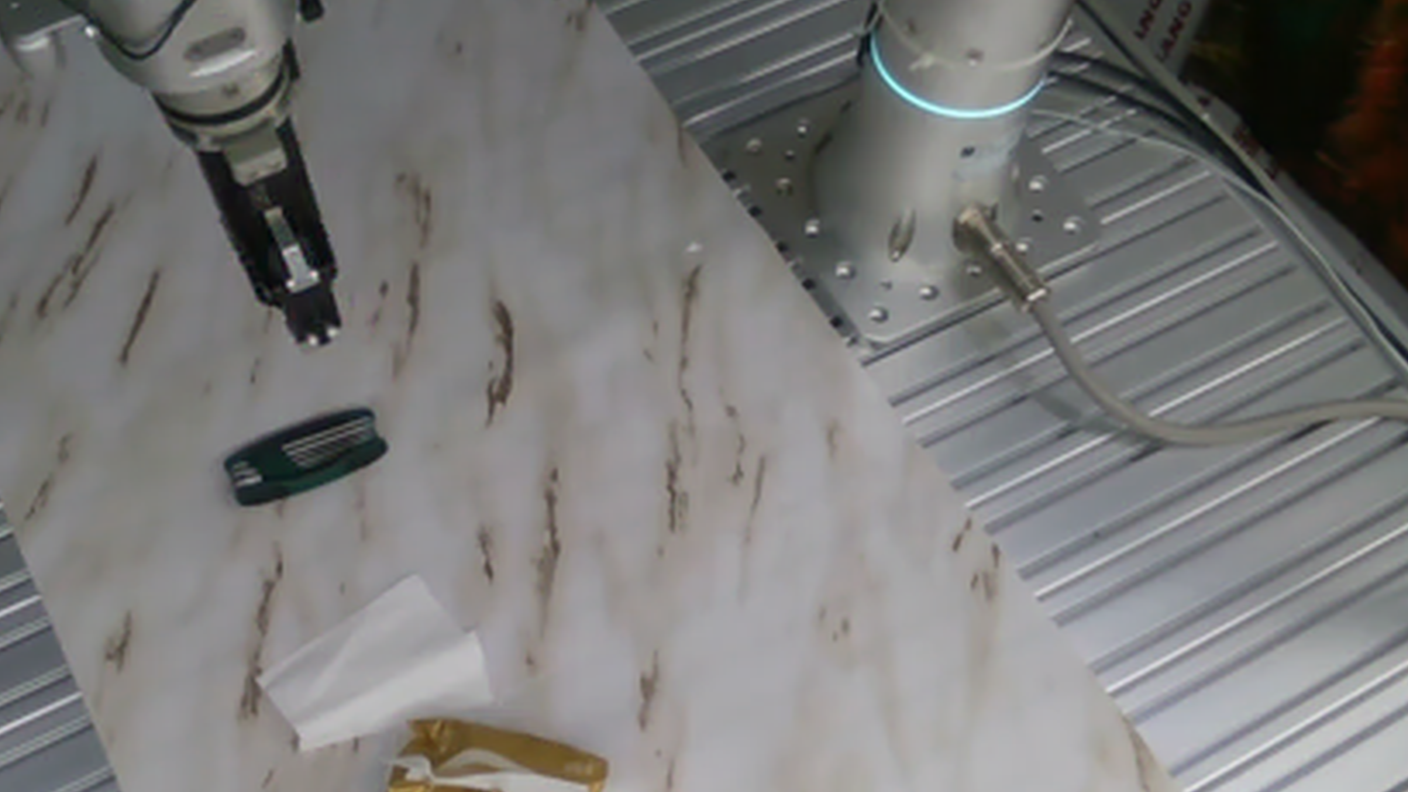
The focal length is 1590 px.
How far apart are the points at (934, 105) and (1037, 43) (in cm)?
7.9
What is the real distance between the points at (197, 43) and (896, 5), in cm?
52.3
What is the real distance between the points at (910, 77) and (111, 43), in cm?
56.8
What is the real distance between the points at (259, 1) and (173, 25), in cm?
4.3
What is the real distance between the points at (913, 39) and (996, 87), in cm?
6.7
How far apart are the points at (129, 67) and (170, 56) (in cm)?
2.9
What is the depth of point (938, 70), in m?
1.066
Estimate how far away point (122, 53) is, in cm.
74.8
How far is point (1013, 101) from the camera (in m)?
1.095
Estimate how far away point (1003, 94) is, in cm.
108.2
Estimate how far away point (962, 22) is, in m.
1.024
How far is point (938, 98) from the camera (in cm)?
108.5
